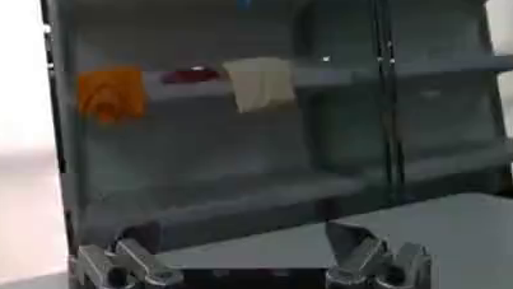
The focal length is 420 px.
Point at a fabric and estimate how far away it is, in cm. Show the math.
Pixel: (260, 75)
Edges: (256, 57), (266, 107)
Apparent size = sqrt((266 - 256)^2 + (107 - 57)^2) = 51 px
True size: about 15.5 cm
Distance from the camera = focal length * true size / apparent size = 420 * 15.5 / 51 = 127.6 cm
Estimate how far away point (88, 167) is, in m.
1.49
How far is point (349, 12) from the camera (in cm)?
136.3
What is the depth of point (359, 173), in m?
1.43
